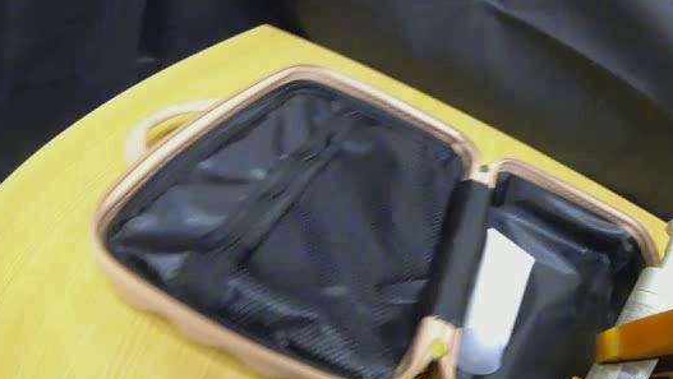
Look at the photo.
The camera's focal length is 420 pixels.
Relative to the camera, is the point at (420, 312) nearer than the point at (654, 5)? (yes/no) yes
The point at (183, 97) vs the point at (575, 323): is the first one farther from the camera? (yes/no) yes
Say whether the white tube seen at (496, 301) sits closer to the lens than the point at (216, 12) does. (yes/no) yes
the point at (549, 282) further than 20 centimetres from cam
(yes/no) yes
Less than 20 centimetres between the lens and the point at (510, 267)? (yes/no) no
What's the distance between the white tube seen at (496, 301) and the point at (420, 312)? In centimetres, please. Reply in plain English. The Euclidean distance from the white tube seen at (496, 301) to the point at (420, 312) measures 10.1 centimetres.
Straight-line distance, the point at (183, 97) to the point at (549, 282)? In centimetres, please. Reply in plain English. As the crow flies, the point at (183, 97) to the point at (549, 282) is 43.8 centimetres.
